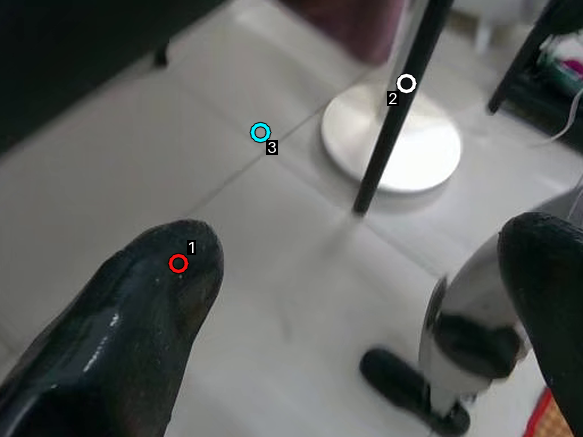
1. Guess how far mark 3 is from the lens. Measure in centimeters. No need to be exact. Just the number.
99
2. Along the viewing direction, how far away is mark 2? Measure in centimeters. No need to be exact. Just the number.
60
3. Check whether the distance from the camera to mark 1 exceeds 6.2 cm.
Yes
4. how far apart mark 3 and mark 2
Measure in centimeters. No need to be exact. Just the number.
44
